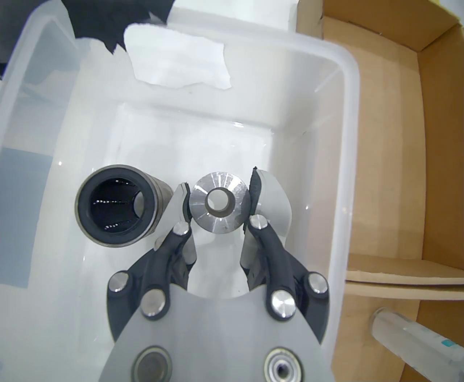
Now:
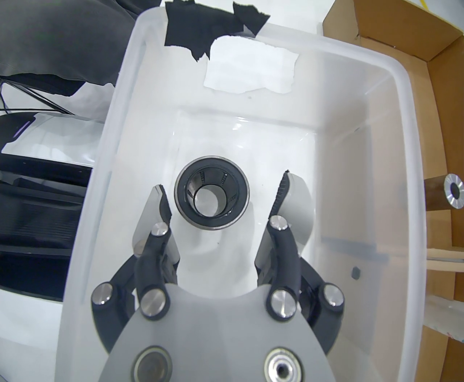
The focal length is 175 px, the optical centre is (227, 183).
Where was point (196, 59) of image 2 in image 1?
[111, 51]
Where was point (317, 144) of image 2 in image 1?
[275, 145]
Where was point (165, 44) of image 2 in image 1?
[75, 37]
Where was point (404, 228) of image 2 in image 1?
[328, 257]
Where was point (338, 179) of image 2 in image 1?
[287, 187]
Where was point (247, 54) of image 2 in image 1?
[167, 44]
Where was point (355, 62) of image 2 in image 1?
[294, 53]
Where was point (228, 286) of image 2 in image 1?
hidden
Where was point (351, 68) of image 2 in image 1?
[292, 60]
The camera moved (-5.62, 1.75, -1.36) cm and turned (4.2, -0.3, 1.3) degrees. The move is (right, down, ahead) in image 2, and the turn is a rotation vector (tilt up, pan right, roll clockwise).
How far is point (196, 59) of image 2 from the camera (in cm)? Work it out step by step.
Same point in image 1: (111, 51)
Lens distortion: too large to triangulate
Estimated depth ≈ 13.6 cm
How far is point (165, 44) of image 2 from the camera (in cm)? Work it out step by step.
Same point in image 1: (75, 37)
Lens distortion: too large to triangulate
Estimated depth ≈ 12.7 cm
